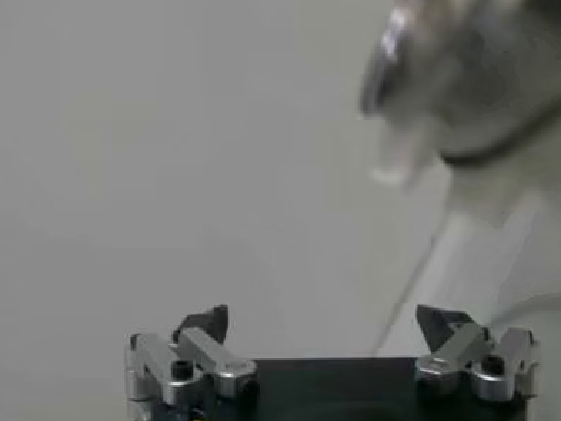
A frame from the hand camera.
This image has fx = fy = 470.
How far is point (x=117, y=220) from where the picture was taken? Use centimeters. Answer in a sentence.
I'd estimate 63.5 cm.
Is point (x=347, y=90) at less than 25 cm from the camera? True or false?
False.
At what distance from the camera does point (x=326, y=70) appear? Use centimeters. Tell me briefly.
Estimated at 61.5 cm.
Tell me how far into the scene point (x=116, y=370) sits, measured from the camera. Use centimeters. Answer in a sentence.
It's roughly 67.0 cm from the lens.
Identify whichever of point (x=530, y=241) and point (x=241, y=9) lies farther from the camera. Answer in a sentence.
It's point (x=241, y=9).
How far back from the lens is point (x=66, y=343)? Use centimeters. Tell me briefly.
Close to 66.1 cm.
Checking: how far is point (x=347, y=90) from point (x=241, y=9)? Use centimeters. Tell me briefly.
Around 17.2 cm, point to point.
